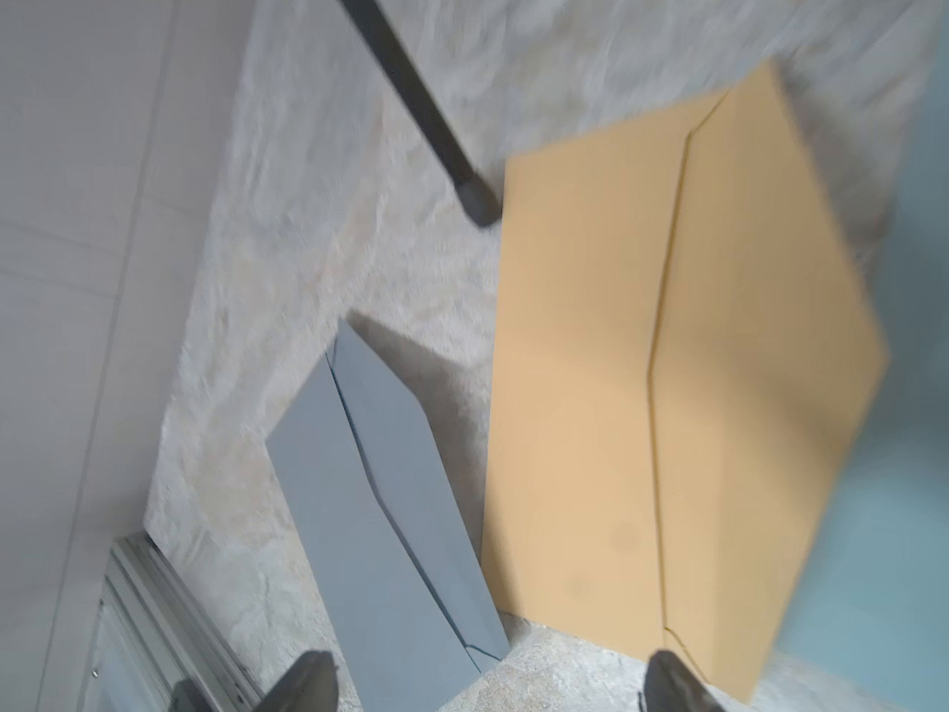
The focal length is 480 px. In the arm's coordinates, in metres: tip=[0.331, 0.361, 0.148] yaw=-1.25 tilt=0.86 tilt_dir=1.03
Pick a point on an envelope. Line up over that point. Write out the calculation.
Envelope: at (689, 366)
Spot straight below the gripper: (676, 571)
Offset right in the picture ~ 0.010 m
Offset up in the picture ~ 0.077 m
Picture right, in the arm's axes = (cos(yaw), sin(yaw)) = (cos(-1.25), sin(-1.25)) = (0.315, -0.949)
Picture up, in the arm's axes = (-sin(yaw), cos(yaw)) = (0.949, 0.315)
Move = offset right * picture right + offset up * picture up = 0.010 * (0.315, -0.949) + 0.077 * (0.949, 0.315) = (0.076, 0.015) m
Goal = tip + move = (0.331, 0.361) + (0.076, 0.015) = (0.407, 0.376) m
Distance to move = sqrt(0.076**2 + 0.015**2) = 0.077 m
Lined up before moving (within 0.02 m)? 0.077 >= 0.02, so no
